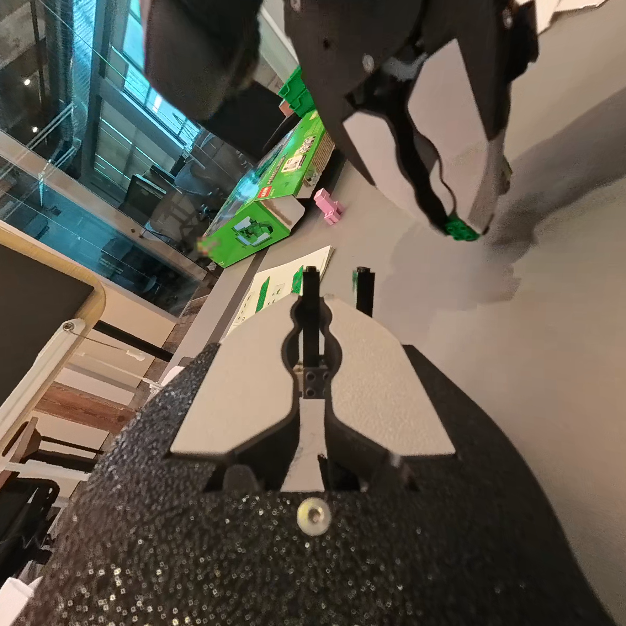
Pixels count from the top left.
From the camera's viewpoint, the closer of the tall black lego post at (310, 321) and the point at (115, 375) is the tall black lego post at (310, 321).
From the lens, the point at (75, 72) is about thirteen feet away.
The point at (147, 181) appears at a camera distance of fifteen feet.
The point at (26, 572) has a depth from the camera of eight feet.
The real-world distance between the point at (147, 181) and the point at (169, 78) is approximately nineteen feet.
